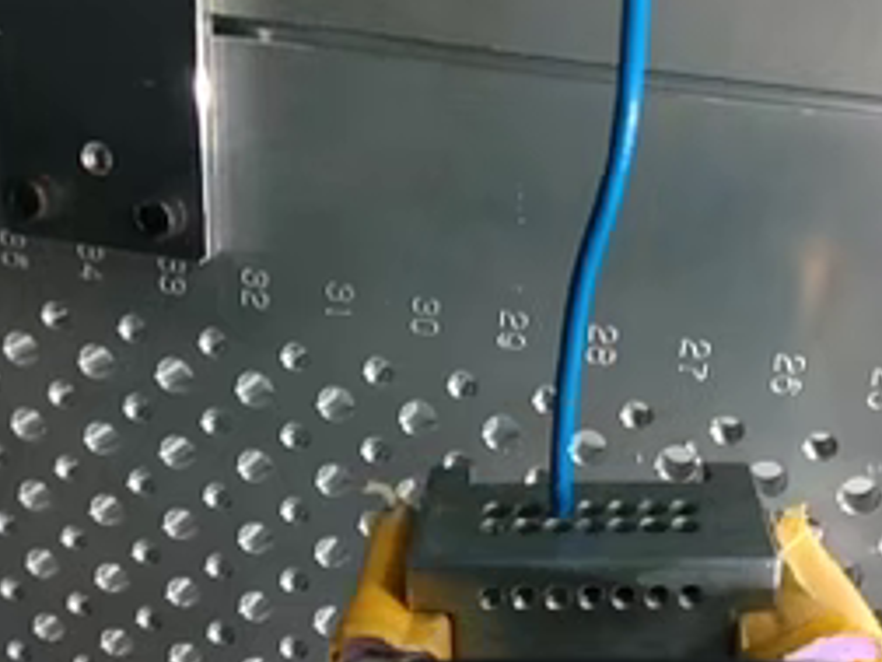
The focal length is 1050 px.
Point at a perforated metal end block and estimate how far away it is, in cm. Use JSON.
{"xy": [624, 579], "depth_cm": 11.7}
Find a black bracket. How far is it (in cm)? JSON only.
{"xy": [96, 12], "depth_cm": 21.9}
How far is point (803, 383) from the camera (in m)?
0.222
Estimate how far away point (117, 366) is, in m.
0.252
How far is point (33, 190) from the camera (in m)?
0.230
